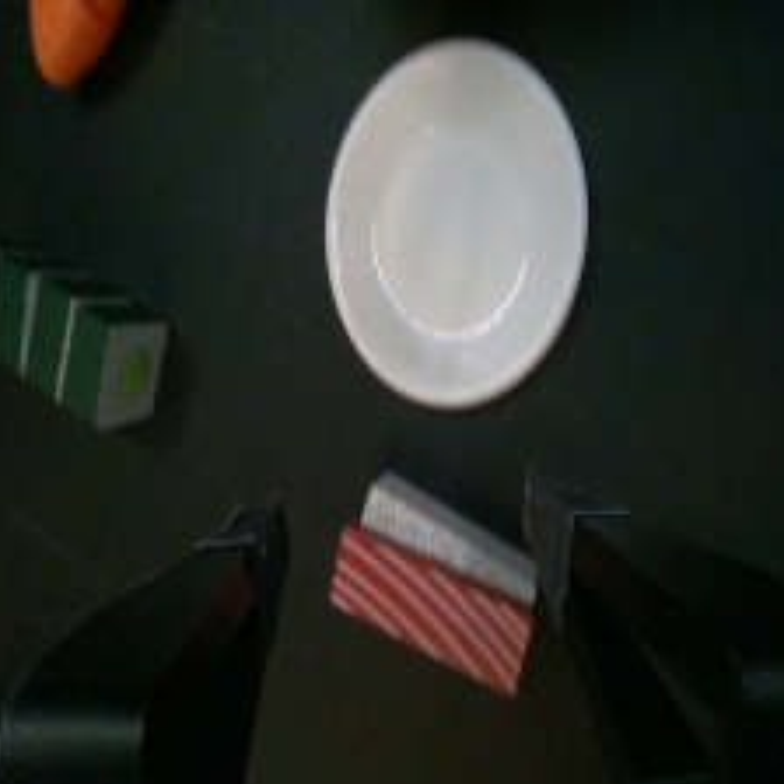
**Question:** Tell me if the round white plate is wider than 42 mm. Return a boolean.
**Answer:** True

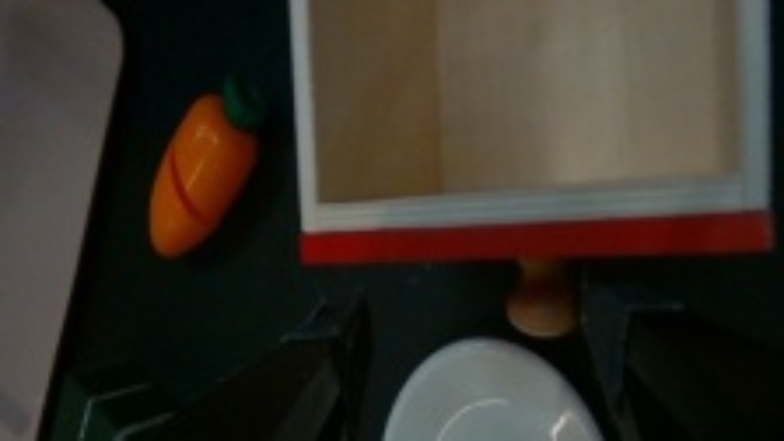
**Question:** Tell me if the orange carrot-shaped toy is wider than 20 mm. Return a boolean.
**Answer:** True

